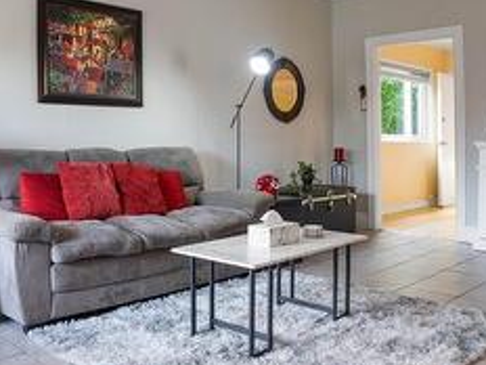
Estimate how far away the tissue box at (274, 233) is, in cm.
280.3
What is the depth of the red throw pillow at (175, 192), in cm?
408.6
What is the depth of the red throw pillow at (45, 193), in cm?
337.9
